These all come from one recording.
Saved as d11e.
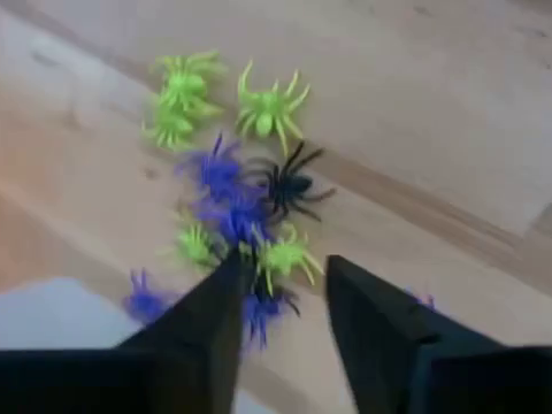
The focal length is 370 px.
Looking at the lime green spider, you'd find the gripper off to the right in this shot.
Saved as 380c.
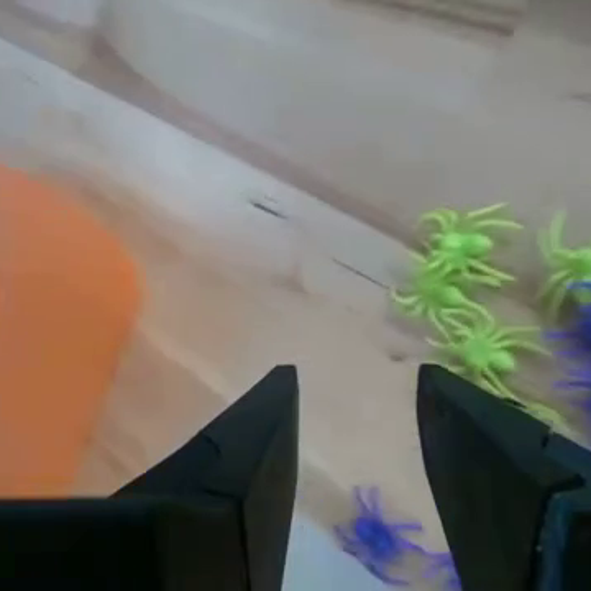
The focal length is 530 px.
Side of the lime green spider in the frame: right.
